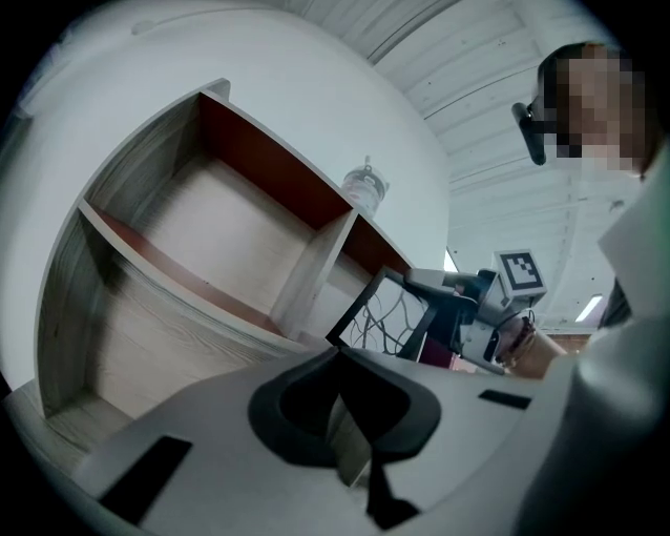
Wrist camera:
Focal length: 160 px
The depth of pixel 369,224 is 10 inches.
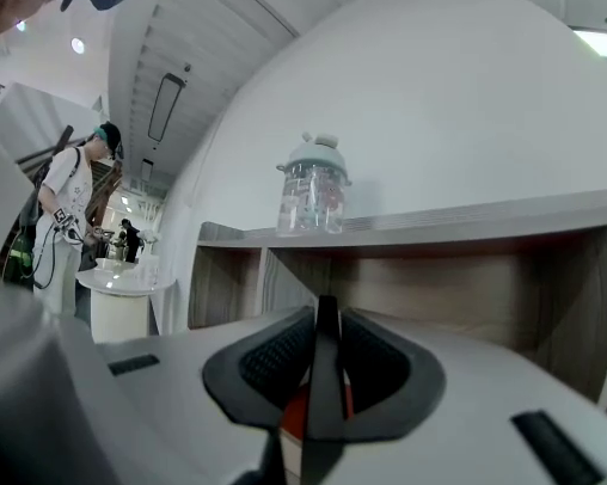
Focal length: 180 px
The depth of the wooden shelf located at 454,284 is 7 inches.
